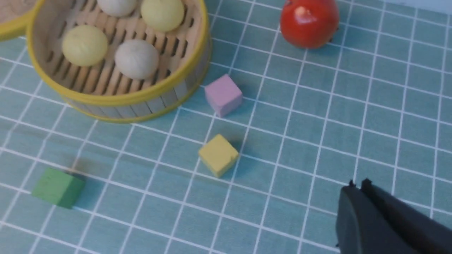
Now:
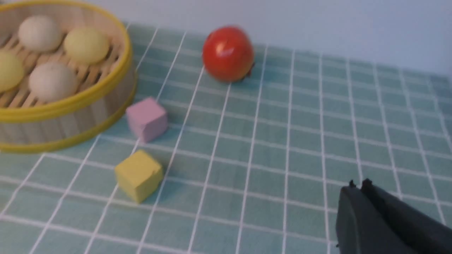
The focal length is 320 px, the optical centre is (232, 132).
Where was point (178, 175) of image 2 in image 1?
[252, 152]
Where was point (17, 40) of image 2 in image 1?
[95, 1]
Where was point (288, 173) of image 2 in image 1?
[359, 157]
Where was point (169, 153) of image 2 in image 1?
[243, 129]
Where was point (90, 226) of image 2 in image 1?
[180, 195]
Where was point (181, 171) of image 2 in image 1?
[254, 148]
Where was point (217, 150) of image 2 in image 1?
[289, 128]
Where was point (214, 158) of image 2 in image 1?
[286, 137]
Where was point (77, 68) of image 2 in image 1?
[154, 36]
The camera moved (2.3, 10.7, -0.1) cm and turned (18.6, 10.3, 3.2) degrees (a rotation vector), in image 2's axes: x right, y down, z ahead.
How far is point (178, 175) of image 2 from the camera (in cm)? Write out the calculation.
Match in image 1: (252, 152)
Lens distortion: small
Corrected for the turn = (252, 152) rotated by (-18.6, -10.3, -3.2) degrees = (197, 263)
Disparity in y = 263 − 175 = 88 px
Pixels from centre = 263 − 132 = 131 px
Depth = (focal length × move down − pixels from centre × move ahead) / disparity = (320 × 10.7 − 131 × (-0.1)) / 88 = (3424 − (-13.1)) / 88 = 3437.1 / 88 = 39.1 cm
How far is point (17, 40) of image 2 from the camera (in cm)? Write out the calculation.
Match in image 1: (95, 1)
Lens distortion: small
Corrected for the turn = (95, 1) rotated by (-18.6, -10.3, -3.2) degrees = (29, 114)
Disparity in y = 114 − 40 = 74 px
Pixels from centre = 114 − 132 = -18 px
Depth = (focal length × move down − pixels from centre × move ahead) / disparity = (320 × 10.7 − (-18) × (-0.1)) / 74 = (3424 − 1.8) / 74 = 3422.2 / 74 = 46.2 cm
